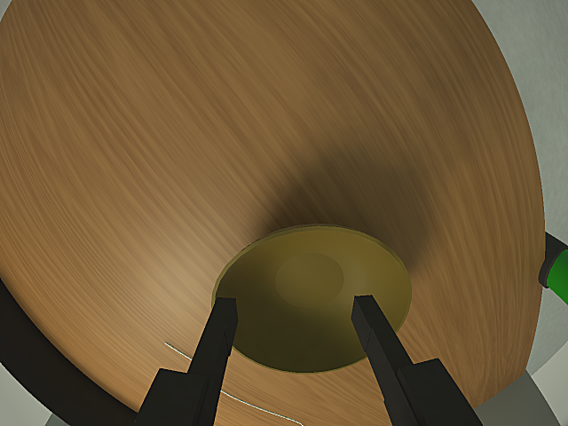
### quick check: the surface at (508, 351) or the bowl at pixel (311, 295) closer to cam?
bowl at pixel (311, 295)

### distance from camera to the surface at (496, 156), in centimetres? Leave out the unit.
19.9

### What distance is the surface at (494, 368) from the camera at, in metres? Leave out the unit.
0.357

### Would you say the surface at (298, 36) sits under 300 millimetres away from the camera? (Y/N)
Y

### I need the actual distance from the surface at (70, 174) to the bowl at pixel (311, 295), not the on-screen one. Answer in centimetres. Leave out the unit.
32.7

